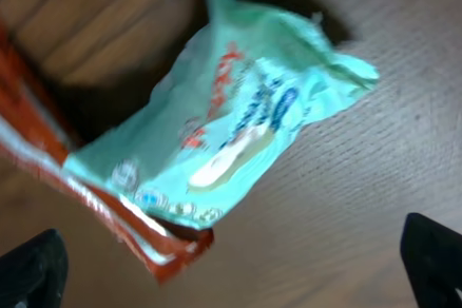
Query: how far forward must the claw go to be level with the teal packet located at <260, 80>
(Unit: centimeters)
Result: 3.9 centimeters.
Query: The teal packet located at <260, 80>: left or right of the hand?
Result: Right.
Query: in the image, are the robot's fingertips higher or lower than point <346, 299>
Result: Higher.
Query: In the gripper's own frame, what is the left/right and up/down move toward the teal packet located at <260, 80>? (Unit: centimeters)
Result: 1.2 centimeters to the right; 3.8 centimeters up.
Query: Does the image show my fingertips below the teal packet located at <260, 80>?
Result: Yes.
